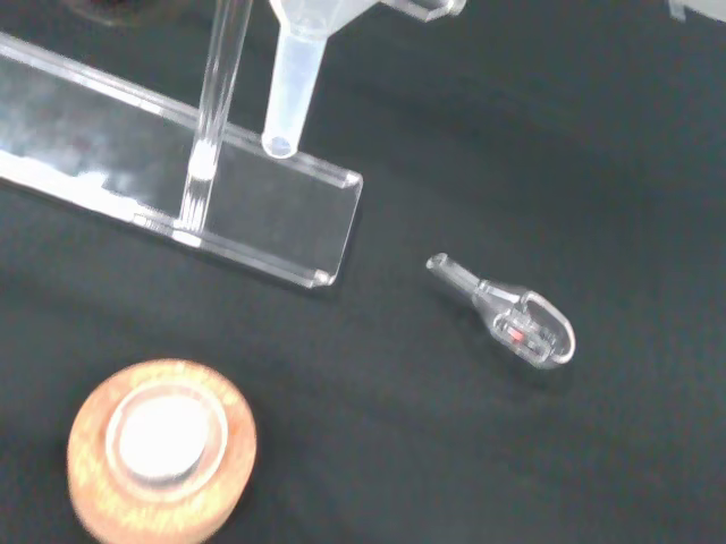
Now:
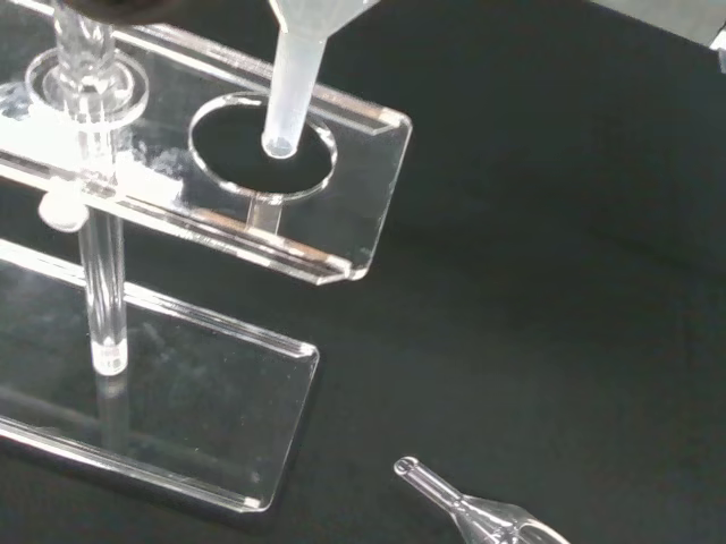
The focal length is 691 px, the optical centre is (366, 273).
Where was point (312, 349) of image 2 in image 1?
[356, 178]
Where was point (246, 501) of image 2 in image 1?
[316, 274]
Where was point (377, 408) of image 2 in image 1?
[409, 227]
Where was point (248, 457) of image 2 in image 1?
[313, 249]
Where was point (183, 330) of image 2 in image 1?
[252, 156]
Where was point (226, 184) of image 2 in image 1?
out of view
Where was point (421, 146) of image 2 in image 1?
[432, 42]
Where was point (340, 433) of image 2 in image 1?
[382, 241]
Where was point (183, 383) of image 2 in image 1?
[256, 194]
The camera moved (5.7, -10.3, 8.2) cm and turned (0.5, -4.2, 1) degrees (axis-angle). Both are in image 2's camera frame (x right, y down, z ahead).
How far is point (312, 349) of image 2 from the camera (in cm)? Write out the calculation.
In image 1: (356, 178)
Lens distortion: small
With the camera's turn undone = (356, 178) rotated by (-0.5, 4.2, -1) degrees = (405, 184)
Parallax in y = 184 - 349 = -165 px
Pixels from centre = 184 - 273 = -89 px
Depth = (focal length × move down - pixels from centre × move ahead) / parallax = (691 × (-10.3) - (-89) × 8.2) / (-165) = (-7117.3 - (-729.8)) / (-165) = -6387.5 / (-165) = 38.7 cm
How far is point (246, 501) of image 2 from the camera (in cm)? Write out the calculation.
In image 1: (316, 274)
Lens distortion: small
With the camera's turn undone = (316, 274) rotated by (-0.5, 4.2, -1) degrees = (367, 280)
Parallax in y = 280 - 501 = -221 px
Pixels from centre = 280 - 273 = 7 px
Depth = (focal length × move down - pixels from centre × move ahead) / parallax = (691 × (-10.3) - 7 × 8.2) / (-221) = (-7117.3 - 57.4) / (-221) = -7174.7 / (-221) = 32.5 cm
